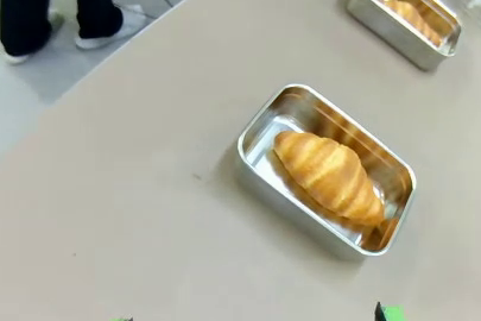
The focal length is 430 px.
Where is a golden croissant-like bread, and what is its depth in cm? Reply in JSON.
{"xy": [327, 169], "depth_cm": 44.0}
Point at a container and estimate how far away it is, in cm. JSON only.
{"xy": [298, 107], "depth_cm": 46.6}
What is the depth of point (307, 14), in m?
0.578
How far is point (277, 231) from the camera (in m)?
0.443
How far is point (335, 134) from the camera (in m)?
0.464
